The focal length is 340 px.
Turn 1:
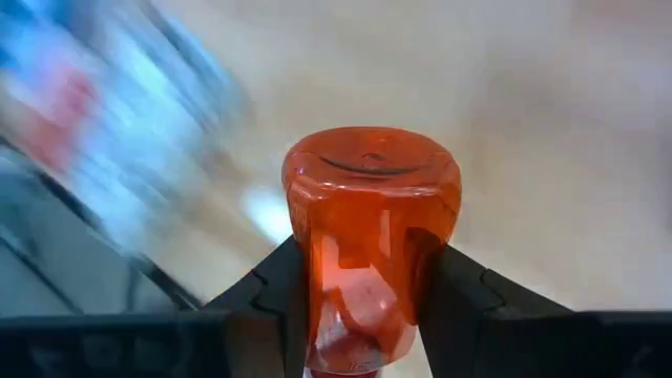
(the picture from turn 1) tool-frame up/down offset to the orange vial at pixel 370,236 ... 2cm up
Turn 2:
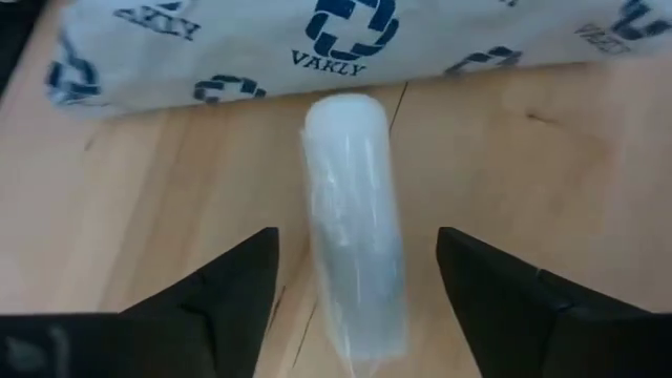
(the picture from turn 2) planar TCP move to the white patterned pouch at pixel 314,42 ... 2cm to the left; 6cm up
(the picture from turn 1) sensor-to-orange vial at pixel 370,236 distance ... 7cm
